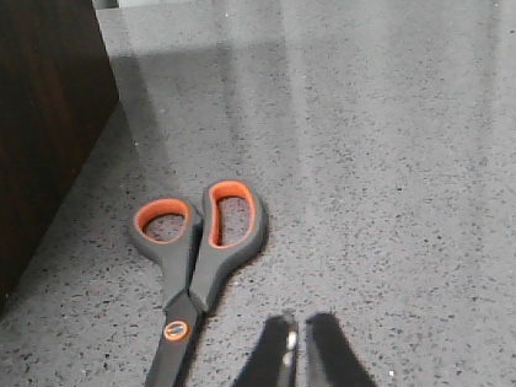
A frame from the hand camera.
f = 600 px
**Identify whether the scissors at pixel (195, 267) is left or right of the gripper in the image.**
Left

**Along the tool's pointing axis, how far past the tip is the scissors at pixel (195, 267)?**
0.174 m

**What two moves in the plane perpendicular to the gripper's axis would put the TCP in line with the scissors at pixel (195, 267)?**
0.051 m to the left / 0.071 m down

